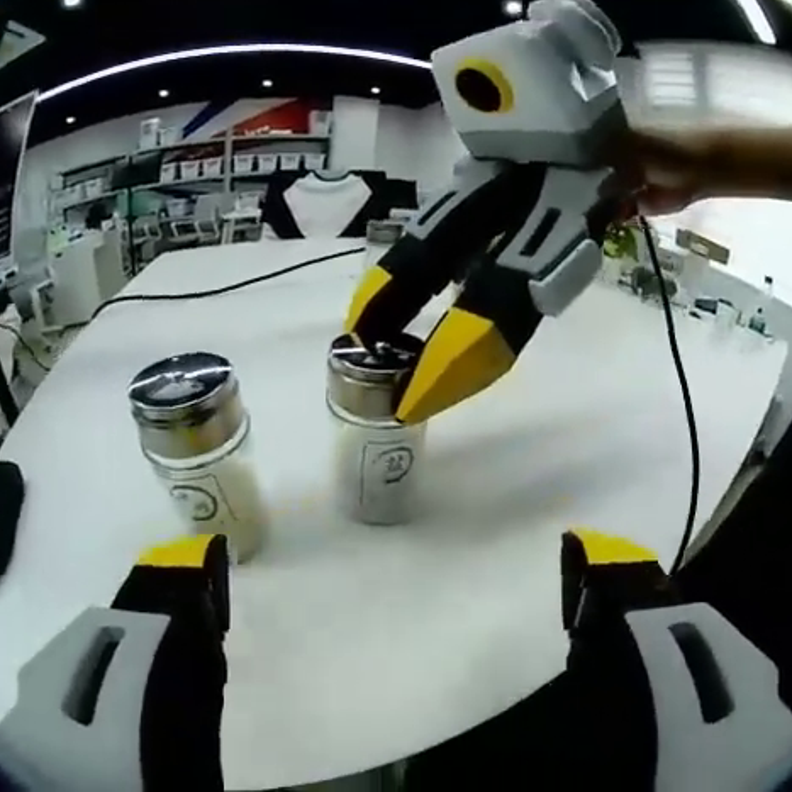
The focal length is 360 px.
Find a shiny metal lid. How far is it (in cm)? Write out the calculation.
Position in the image: (365, 377)
Edges: (328, 377), (407, 377)
Apparent size = 407 − 328 = 79 px
Actual size ≈ 3.2 cm
Distance = focal length × actual size ÷ apparent size = 360 × 3.2 ÷ 79 = 14.6 cm
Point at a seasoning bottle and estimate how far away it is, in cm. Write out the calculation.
Position in the image: (377, 448)
Edges: (338, 430), (424, 430)
Apparent size = 424 − 338 = 86 px
Actual size ≈ 3.7 cm
Distance = focal length × actual size ÷ apparent size = 360 × 3.7 ÷ 86 = 15.5 cm
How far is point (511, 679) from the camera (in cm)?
10.0
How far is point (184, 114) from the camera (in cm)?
314.4
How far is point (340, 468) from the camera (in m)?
0.16
